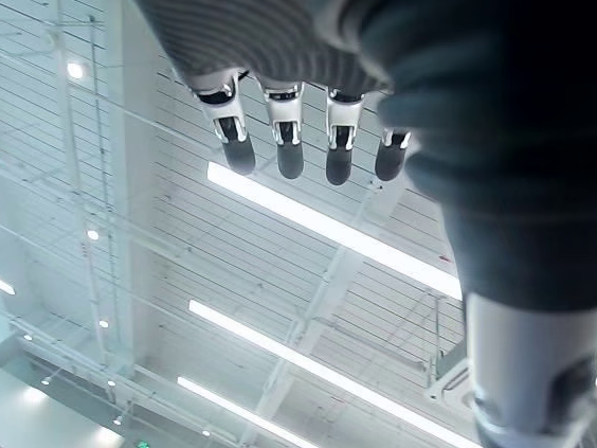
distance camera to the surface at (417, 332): 6.7 ft.
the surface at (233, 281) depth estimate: 7.5 ft.
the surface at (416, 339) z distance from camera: 6.8 ft.
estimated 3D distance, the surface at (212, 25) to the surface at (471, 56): 0.2 ft.
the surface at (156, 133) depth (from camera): 6.1 ft.
